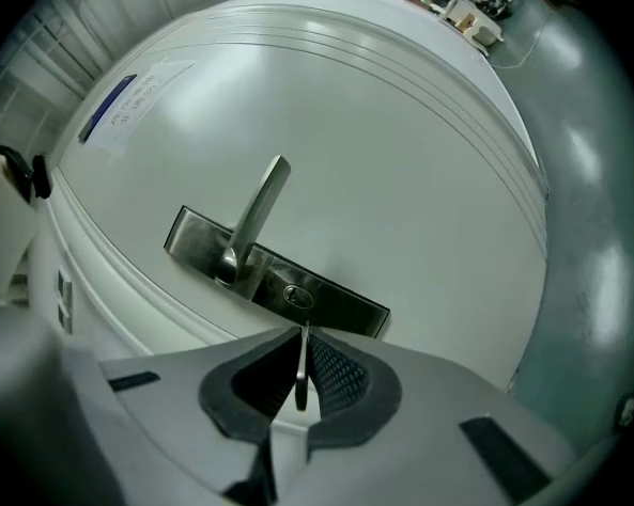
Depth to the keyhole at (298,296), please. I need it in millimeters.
190 millimeters, roughly.
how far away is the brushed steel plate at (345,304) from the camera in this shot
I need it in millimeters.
About 198 millimeters from the camera.
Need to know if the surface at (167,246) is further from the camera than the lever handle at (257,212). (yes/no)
Yes
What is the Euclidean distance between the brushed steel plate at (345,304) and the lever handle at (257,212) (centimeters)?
Straight line: 14.9 centimeters.
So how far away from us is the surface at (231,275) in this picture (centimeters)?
It's roughly 13.3 centimeters from the lens.
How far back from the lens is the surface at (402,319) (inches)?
Maybe 8.5 inches.
